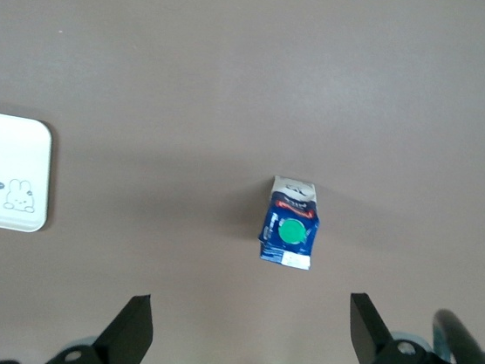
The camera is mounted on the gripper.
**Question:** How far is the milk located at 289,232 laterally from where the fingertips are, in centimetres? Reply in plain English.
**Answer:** 3.4 cm right, roughly.

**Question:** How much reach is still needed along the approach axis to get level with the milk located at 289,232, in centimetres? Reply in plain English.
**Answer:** Close to 28.0 cm.

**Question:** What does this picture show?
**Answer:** A small blue and white carton with a green circle lies on a plain greyish surface, with part of a white object at the left and dark gripper fingers at the bottom.

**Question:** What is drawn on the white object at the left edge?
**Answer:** A cartoon rabbit-like animal

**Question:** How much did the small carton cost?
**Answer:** The photo can't tell.

